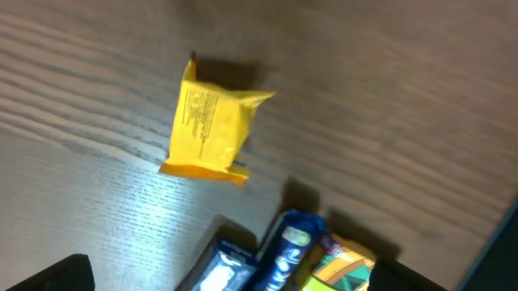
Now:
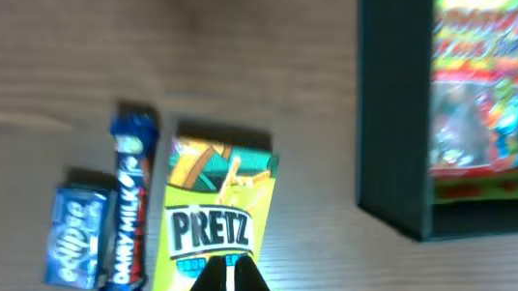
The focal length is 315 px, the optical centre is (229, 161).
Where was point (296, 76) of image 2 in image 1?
[447, 211]
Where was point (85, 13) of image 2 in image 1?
[301, 98]
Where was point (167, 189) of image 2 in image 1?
[311, 279]
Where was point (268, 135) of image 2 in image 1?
[398, 249]
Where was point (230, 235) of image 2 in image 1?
out of view
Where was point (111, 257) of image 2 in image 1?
out of view
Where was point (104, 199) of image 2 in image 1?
[254, 270]
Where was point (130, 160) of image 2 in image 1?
[294, 250]
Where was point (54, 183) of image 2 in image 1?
[204, 231]
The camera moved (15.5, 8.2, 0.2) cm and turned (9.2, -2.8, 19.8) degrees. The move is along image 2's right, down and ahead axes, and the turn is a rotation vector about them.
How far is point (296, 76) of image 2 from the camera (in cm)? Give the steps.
In image 1: (447, 211)
Lens distortion: small
With the camera's turn undone = (447, 211) rotated by (-9.2, 2.8, -19.8) degrees = (488, 181)
Parallax in x = 488 - 296 = 192 px
Pixels from centre = 488 - 229 = 259 px
Depth = (focal length * move right - pixels from centre * move ahead) / parallax = (315 * 15.5 - 259 * 0.2) / 192 = (4882.5 - 51.8) / 192 = 4830.7 / 192 = 25.2 cm
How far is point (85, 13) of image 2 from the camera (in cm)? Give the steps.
In image 1: (301, 98)
Lens distortion: small
With the camera's turn undone = (301, 98) rotated by (-9.2, 2.8, -19.8) degrees = (298, 125)
Parallax in x = 298 - 85 = 213 px
Pixels from centre = 298 - 229 = 69 px
Depth = (focal length * move right - pixels from centre * move ahead) / parallax = (315 * 15.5 - 69 * 0.2) / 213 = (4882.5 - 13.8) / 213 = 4868.7 / 213 = 22.9 cm
